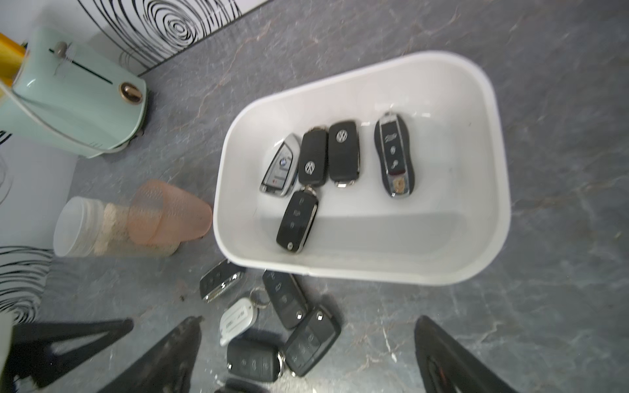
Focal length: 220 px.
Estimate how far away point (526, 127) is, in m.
0.188
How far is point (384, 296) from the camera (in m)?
0.208
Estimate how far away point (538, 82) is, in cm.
19.0
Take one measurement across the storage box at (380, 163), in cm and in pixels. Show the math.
Actual size ≈ 25.1 cm
Edge pixels: (222, 151), (507, 174)
Size in the image = √((507 − 222)² + (174 − 151)²) = 286 px
